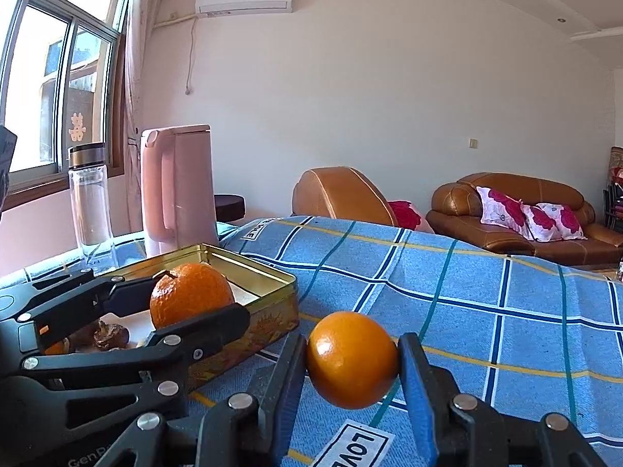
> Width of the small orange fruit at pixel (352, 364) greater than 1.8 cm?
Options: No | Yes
Yes
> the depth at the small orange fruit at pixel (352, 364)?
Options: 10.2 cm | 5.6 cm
10.2 cm
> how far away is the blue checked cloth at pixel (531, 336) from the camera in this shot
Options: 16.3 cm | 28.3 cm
28.3 cm
